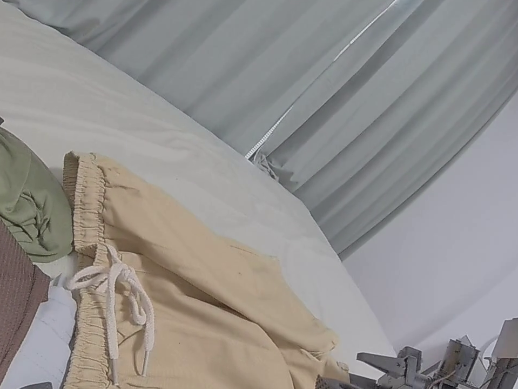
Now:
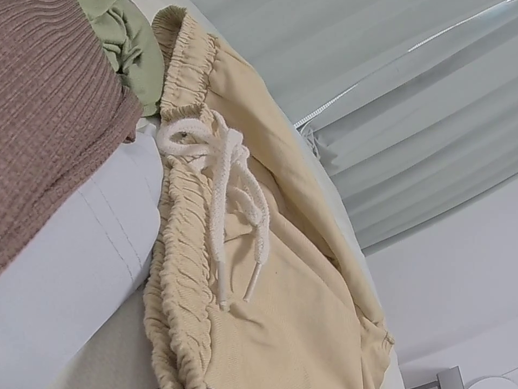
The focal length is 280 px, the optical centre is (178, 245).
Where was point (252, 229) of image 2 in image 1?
[141, 327]
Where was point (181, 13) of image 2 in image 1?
[77, 160]
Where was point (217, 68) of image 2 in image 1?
[106, 206]
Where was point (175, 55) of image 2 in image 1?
[76, 205]
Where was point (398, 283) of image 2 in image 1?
[388, 272]
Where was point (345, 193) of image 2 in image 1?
[312, 204]
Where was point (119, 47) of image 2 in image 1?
[34, 219]
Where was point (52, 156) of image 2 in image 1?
[0, 344]
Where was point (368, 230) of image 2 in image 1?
[344, 232]
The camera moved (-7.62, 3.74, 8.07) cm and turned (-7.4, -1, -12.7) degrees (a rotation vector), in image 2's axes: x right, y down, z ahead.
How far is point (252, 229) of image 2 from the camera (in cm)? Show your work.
In image 1: (141, 327)
Lens distortion: small
With the camera's turn undone = (141, 327) rotated by (7.4, 1, 12.7) degrees = (134, 280)
Parallax in x = 134 - 252 = -118 px
Pixels from centre = 134 - 178 = -44 px
Depth = (focal length * move right - pixels from centre * move ahead) / parallax = (280 * (-7.62) - (-44) * 8.07) / (-118) = (-2133.6 - (-355.08)) / (-118) = -1778.52 / (-118) = 15.1 cm
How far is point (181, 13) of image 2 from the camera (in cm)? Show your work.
In image 1: (77, 160)
Lens distortion: too large to triangulate
Estimated depth: about 17.9 cm
